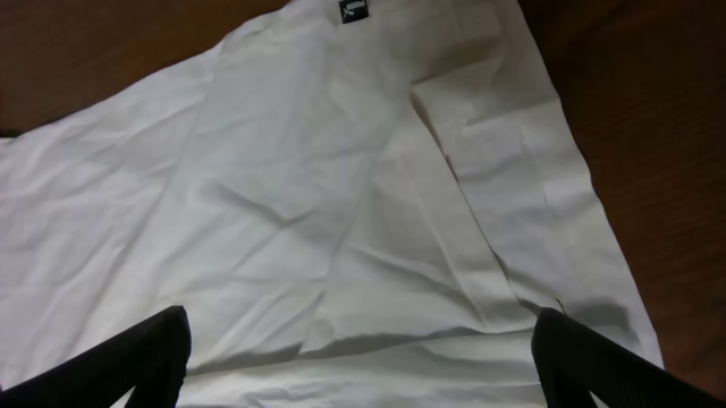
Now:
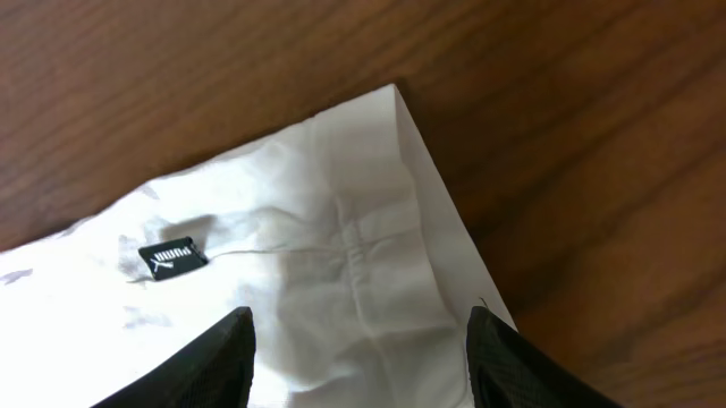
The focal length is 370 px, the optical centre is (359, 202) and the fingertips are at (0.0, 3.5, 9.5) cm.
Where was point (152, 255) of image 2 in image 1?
[345, 5]
